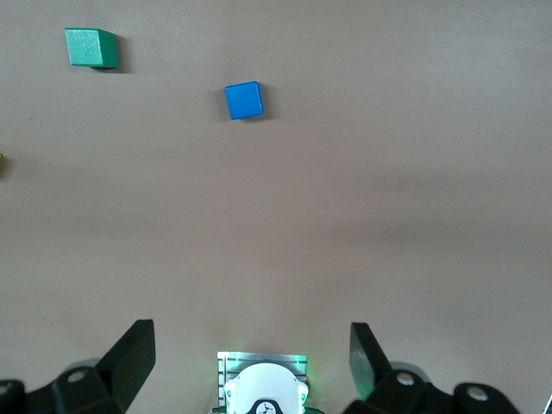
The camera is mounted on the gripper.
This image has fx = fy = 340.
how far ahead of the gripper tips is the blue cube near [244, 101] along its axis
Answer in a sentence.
Measured along the approach axis, the fingertips are short of the blue cube near [244, 101] by 36.8 centimetres.
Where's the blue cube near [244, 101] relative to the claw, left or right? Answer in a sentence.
Measured against the claw, the blue cube near [244, 101] lies left.
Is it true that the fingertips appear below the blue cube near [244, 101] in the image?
Yes.
